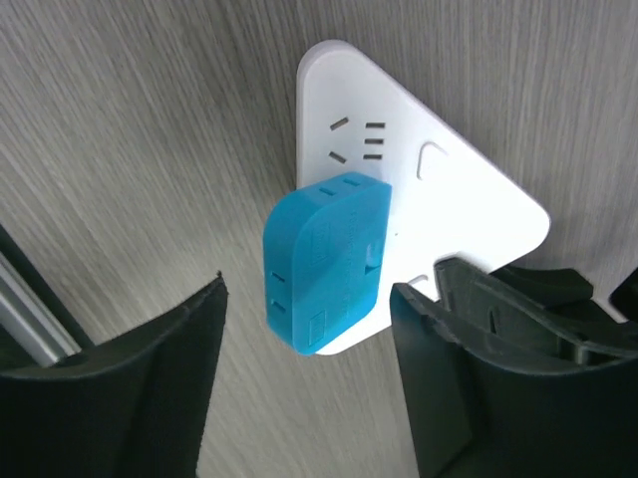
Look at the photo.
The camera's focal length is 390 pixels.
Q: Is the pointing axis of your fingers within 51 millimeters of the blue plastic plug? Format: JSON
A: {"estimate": true}
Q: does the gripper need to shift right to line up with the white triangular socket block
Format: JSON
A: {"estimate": true}
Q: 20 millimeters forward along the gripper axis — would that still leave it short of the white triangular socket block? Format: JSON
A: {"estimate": true}
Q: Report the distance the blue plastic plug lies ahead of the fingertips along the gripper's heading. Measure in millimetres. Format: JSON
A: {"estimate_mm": 5}
